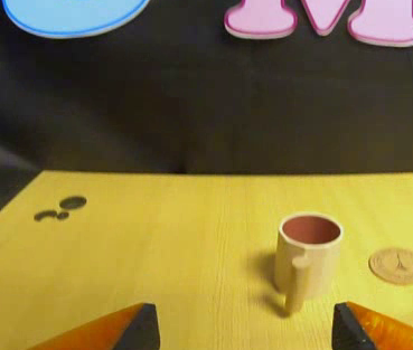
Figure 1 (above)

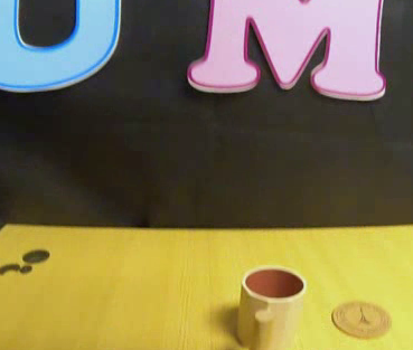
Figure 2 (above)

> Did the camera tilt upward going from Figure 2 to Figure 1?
no
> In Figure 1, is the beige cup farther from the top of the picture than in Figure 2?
no
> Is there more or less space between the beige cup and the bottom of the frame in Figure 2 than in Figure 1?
less
